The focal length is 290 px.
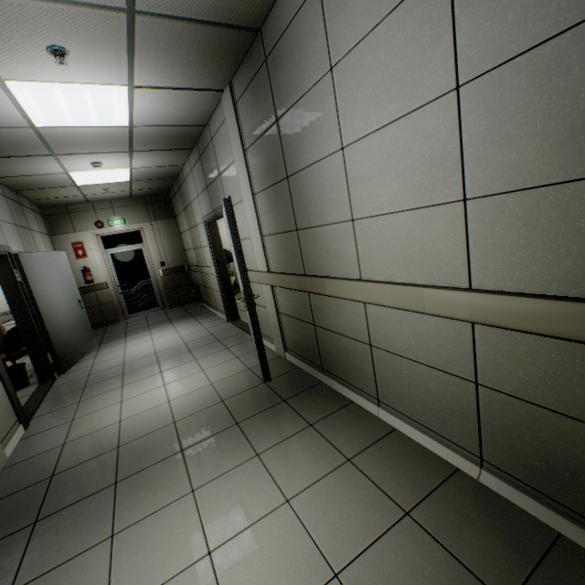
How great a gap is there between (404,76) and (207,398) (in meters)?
3.27

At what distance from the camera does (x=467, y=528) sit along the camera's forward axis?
150 centimetres

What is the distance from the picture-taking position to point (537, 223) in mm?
1181

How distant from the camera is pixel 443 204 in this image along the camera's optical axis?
1497mm

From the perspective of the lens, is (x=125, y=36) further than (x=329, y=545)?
Yes

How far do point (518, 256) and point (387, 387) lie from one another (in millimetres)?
1365

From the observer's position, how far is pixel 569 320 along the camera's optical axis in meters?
1.14

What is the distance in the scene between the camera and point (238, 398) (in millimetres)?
3131

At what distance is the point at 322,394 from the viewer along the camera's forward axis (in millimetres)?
2918

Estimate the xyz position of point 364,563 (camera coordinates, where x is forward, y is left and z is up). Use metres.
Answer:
(1.43, -0.35, -1.33)

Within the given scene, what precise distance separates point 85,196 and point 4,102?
15.7 feet

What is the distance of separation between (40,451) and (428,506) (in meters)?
3.49

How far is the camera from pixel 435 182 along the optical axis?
1.50 meters

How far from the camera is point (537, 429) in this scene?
1.39m

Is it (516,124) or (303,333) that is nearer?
(516,124)

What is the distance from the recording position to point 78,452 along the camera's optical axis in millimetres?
2734

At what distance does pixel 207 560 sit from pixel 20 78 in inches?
152

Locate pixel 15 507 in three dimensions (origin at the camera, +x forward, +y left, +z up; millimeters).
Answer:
(2217, 2102, -1631)

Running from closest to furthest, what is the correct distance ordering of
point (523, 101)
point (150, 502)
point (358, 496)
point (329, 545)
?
point (523, 101) < point (329, 545) < point (358, 496) < point (150, 502)

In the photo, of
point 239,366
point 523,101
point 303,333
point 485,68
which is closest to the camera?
point 523,101

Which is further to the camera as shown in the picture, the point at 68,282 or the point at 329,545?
the point at 68,282

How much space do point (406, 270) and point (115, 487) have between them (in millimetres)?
2648

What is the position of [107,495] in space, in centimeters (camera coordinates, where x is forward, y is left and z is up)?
(216, 137, -150)
